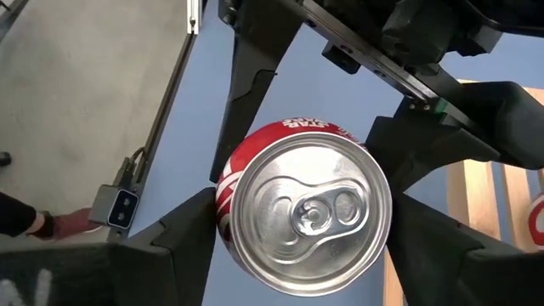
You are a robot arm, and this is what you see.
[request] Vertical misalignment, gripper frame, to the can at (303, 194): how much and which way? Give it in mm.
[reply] up: 13
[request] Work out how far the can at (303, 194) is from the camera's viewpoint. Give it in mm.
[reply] 88
